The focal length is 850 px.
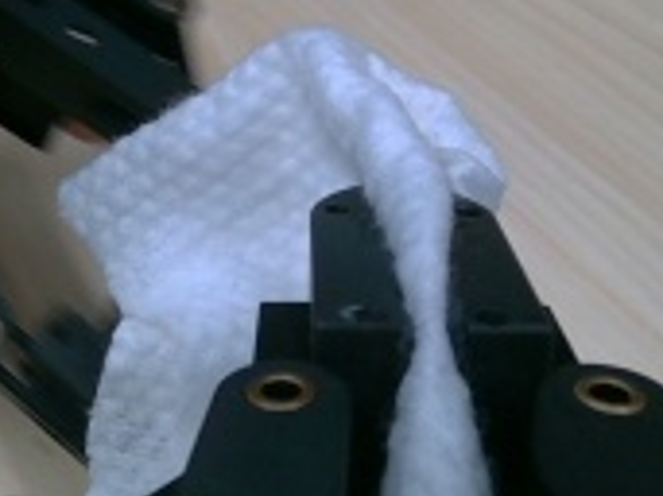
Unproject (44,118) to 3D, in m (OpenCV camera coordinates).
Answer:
(-0.058, -0.026, 0.168)

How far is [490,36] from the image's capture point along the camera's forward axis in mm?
268

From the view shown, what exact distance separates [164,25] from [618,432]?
0.114 m

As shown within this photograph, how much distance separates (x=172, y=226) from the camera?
12.7 cm

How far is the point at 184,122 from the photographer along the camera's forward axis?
5.10 inches

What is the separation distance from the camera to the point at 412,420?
78mm

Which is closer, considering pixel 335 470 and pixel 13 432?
pixel 335 470

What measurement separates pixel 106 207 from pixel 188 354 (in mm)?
33

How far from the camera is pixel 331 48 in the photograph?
13.1cm

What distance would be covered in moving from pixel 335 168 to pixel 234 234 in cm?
1.8

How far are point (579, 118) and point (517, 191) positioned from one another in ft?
0.117

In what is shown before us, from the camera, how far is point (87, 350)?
0.118 m

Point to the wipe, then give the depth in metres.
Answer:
(242,211), 0.128 metres

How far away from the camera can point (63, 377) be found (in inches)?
4.49

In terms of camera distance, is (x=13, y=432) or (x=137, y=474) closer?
(x=137, y=474)

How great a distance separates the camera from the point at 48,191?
0.753 ft

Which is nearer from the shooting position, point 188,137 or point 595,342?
point 188,137

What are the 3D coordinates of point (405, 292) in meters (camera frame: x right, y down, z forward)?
(0.008, 0.004, 0.088)
